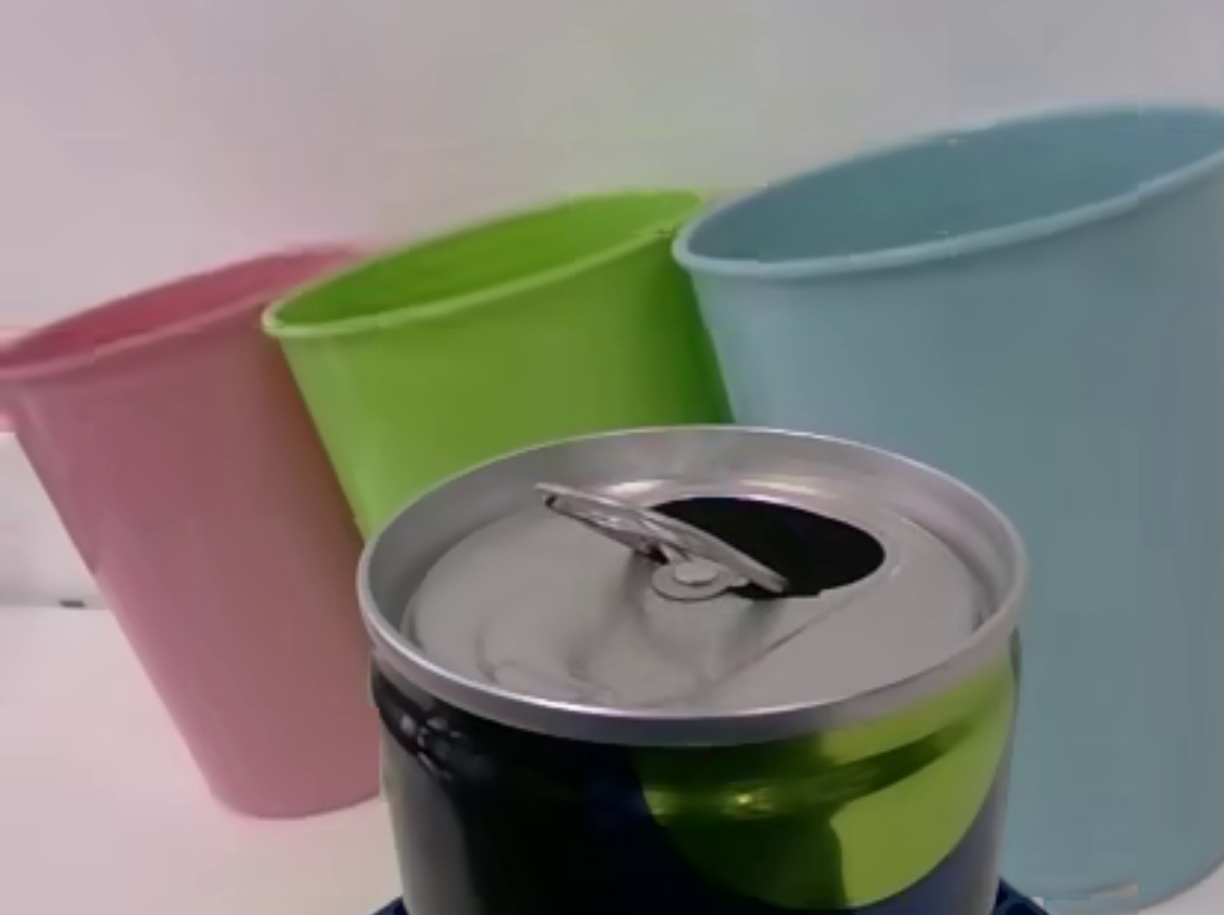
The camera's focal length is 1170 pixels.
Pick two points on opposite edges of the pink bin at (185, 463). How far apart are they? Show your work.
Physical size ≈ 22.9 cm
Edge pixels: (170, 282), (200, 764)
Size in the image = √((200 − 170)² + (764 − 282)²) = 483 px
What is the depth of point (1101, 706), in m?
0.33
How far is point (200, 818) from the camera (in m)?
0.54
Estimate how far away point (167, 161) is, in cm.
57.4
